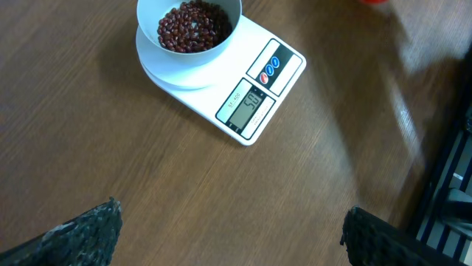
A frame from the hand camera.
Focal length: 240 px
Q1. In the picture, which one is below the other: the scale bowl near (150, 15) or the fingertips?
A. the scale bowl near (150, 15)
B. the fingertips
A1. B

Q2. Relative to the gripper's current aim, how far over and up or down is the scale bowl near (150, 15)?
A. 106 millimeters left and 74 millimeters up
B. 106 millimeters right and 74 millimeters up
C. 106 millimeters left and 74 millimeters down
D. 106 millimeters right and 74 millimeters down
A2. A

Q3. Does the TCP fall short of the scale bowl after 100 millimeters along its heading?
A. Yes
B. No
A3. A

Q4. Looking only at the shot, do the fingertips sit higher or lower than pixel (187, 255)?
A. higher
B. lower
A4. A

